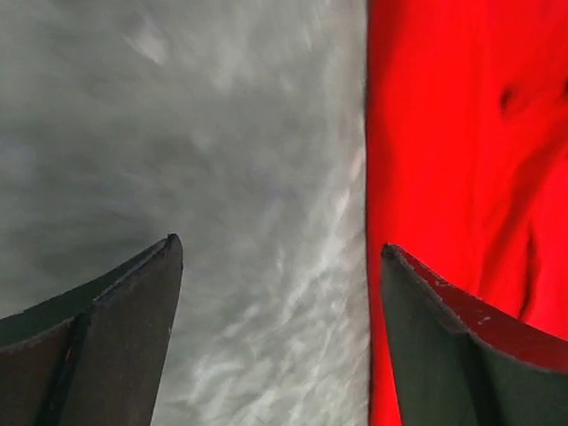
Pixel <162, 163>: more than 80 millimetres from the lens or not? Yes
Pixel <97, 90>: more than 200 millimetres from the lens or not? No
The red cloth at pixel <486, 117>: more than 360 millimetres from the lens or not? No
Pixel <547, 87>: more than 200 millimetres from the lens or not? Yes
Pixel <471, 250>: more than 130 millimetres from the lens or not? Yes
